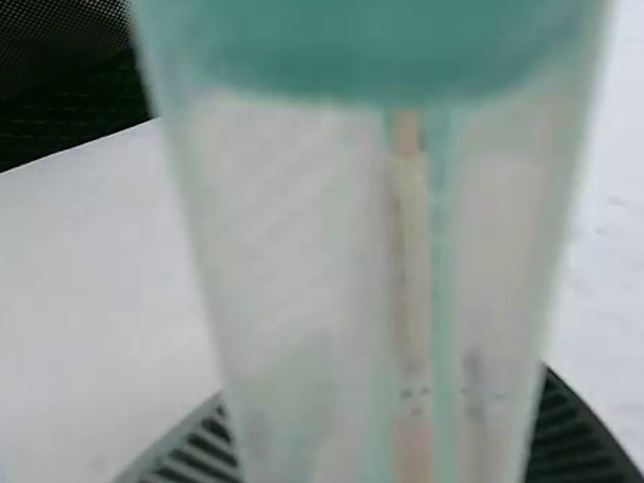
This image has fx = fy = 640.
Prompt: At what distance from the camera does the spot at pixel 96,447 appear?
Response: About 10.5 inches.

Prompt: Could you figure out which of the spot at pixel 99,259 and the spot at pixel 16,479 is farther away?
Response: The spot at pixel 99,259.

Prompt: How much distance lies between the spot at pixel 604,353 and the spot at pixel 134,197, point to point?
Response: About 10.8 inches.

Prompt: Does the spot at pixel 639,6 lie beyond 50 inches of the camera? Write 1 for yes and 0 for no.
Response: 0

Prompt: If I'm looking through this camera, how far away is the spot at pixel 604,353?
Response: About 10.1 inches.

